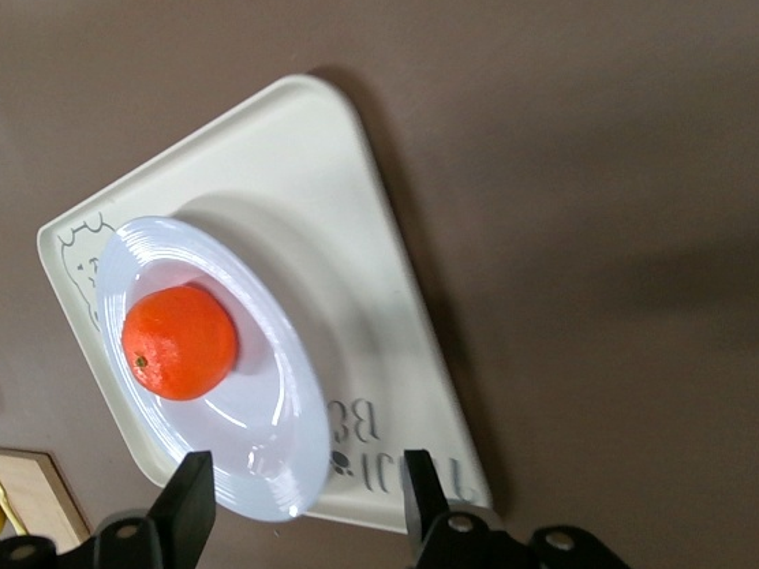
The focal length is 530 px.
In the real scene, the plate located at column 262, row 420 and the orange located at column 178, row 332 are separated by 10.1 centimeters, point to point.
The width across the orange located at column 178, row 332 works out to 7.1 centimeters.
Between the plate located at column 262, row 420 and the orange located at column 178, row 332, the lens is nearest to the orange.
